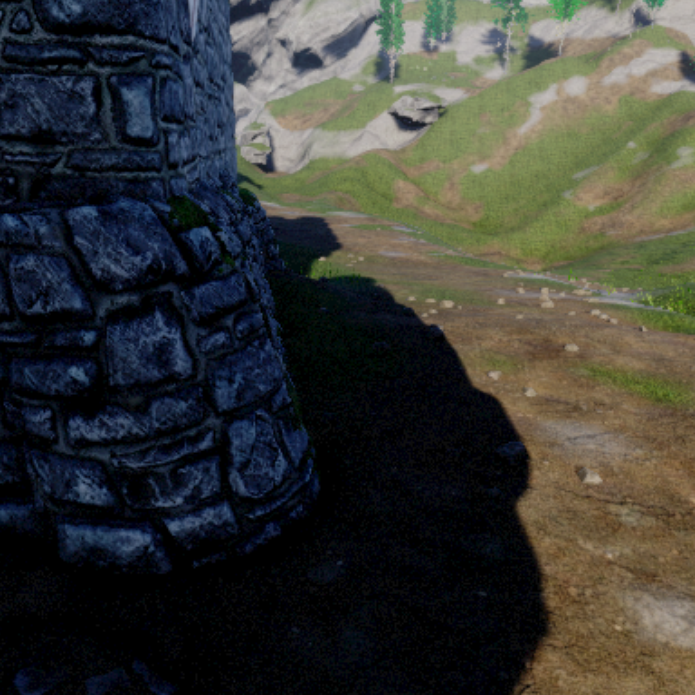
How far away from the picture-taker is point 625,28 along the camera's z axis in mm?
79131

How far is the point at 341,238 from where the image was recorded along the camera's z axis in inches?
1218

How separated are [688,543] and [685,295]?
15932 millimetres

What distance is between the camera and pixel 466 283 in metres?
18.3

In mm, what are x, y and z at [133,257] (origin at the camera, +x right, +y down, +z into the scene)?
(-1648, -693, 4433)

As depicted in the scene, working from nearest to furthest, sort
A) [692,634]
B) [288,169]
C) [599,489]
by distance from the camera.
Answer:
[692,634], [599,489], [288,169]

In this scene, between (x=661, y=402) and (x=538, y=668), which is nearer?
(x=538, y=668)

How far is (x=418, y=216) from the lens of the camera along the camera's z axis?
188ft

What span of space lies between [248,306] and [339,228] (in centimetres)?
2977

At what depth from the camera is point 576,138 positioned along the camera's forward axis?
6671 cm

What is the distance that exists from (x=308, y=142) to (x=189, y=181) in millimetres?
73374

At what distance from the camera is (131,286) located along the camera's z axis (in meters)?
4.45

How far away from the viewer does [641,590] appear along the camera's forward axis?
14.9 ft

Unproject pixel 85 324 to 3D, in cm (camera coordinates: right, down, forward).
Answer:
(-199, -18, 440)

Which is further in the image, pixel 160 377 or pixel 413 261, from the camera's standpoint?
pixel 413 261

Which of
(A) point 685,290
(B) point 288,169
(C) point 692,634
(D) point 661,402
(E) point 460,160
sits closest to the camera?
(C) point 692,634

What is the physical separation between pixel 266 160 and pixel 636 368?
70.9 metres

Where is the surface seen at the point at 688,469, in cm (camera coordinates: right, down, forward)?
(367, 131, 625)

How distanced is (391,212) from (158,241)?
2119 inches

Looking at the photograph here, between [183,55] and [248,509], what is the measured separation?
4713 millimetres

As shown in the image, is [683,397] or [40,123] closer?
[40,123]

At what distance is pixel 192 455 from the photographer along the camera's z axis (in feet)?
15.3

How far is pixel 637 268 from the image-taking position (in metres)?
38.6
